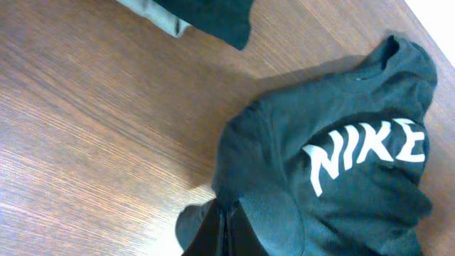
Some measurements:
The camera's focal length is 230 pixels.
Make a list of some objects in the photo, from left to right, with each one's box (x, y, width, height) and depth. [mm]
- light blue cloth: [117, 0, 74, 38]; 232 mm
- dark green folded cloth: [154, 0, 99, 50]; 245 mm
- dark green Nike shirt: [213, 36, 224, 219]; 343 mm

